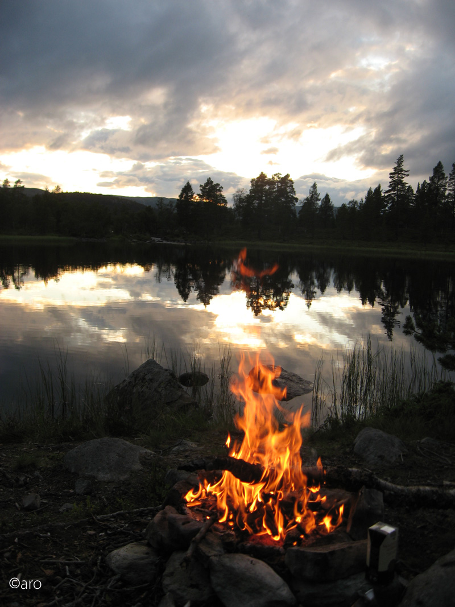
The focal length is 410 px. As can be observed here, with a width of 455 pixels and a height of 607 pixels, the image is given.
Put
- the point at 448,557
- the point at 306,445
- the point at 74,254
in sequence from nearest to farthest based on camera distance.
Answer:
the point at 448,557 → the point at 306,445 → the point at 74,254

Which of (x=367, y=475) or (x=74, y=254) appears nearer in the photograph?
(x=367, y=475)

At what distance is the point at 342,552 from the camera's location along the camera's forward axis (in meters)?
3.34

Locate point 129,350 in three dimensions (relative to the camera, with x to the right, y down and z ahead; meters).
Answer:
(-3.26, 1.55, 13.55)

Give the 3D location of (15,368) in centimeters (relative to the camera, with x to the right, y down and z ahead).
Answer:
(-586, 180, 1126)

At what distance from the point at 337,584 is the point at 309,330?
14.4m

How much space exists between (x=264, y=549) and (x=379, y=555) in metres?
0.97

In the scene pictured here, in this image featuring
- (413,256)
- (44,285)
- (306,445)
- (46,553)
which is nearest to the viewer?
(46,553)

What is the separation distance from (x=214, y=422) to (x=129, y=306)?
14.6 meters

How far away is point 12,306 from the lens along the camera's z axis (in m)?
20.1

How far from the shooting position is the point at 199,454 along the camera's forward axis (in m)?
6.04

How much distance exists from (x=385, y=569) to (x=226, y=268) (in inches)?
1717

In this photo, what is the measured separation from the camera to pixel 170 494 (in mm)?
4359

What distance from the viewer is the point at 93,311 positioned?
65.3 feet

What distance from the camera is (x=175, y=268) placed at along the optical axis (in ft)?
146

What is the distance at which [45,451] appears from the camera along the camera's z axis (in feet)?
20.0

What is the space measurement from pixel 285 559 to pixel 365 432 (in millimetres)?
3250

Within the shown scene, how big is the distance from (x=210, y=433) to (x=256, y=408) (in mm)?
1218

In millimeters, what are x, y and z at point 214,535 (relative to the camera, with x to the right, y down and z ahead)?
(-120, 2081, 3670)

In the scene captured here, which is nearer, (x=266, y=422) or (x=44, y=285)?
(x=266, y=422)

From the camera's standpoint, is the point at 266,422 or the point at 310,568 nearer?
the point at 310,568

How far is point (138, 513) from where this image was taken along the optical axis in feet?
14.9

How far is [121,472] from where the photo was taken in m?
5.35
